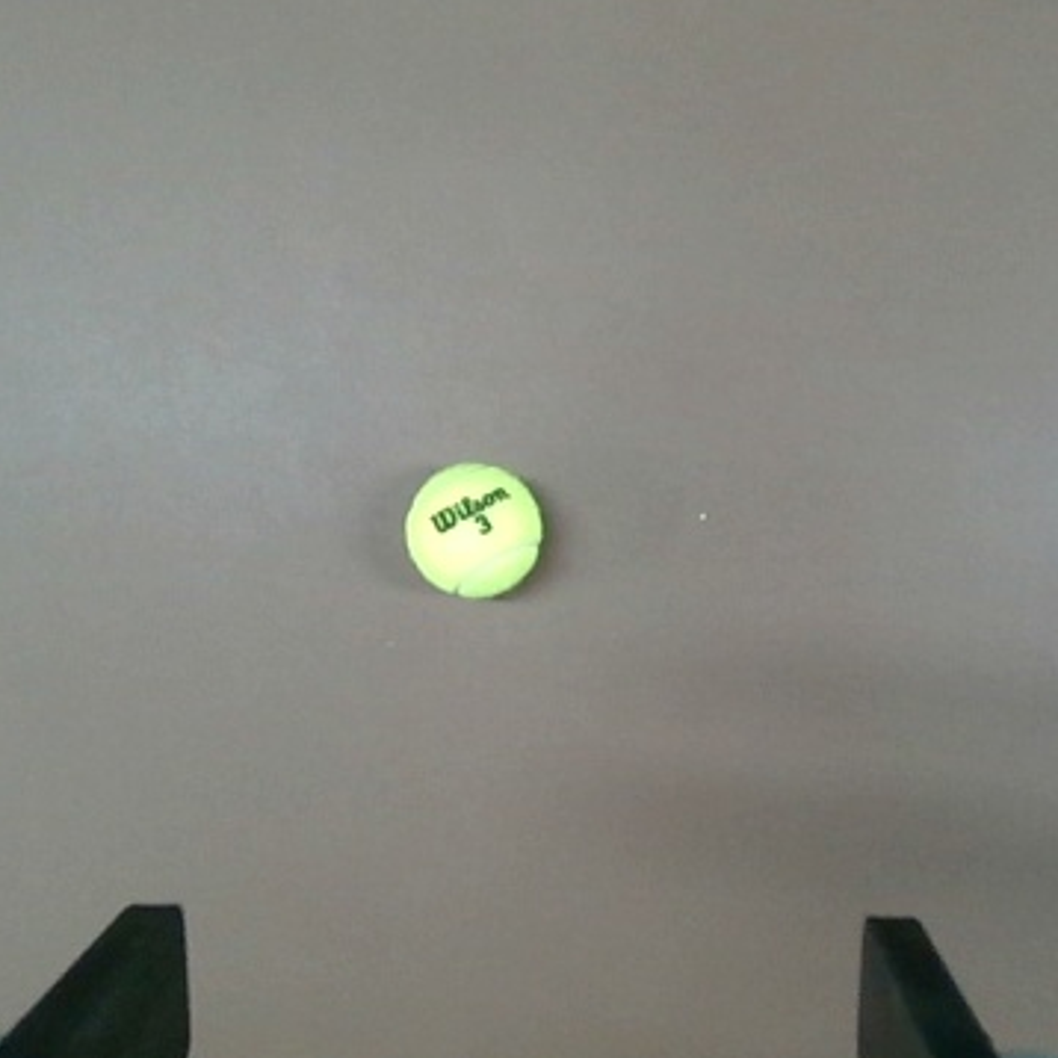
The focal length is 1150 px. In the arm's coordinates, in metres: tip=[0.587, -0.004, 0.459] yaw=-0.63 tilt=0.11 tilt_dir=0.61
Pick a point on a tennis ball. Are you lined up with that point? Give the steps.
Tennis ball: pixel (474, 527)
Spot straight below the gripper: (552, 672)
Offset right in the picture ≈ -0.036 m
Offset up in the picture ≈ 0.078 m
Picture right, in the arm's axes = (cos(yaw), sin(yaw)) = (cos(-0.63), sin(-0.63)) = (0.808, -0.589)
Picture up, in the arm's axes = (-sin(yaw), cos(yaw)) = (0.589, 0.808)
Move = offset right × picture right + offset up × picture up = -0.036 × (0.808, -0.589) + 0.078 × (0.589, 0.808) = (0.017, 0.084) m
New position = tip + move = (0.587, -0.004) + (0.017, 0.084) = (0.604, 0.080) m
Length of the move = √(0.017² + 0.084²) = 0.086 m
Lined up (within 0.02 m)? 0.086 ≥ 0.02, so no
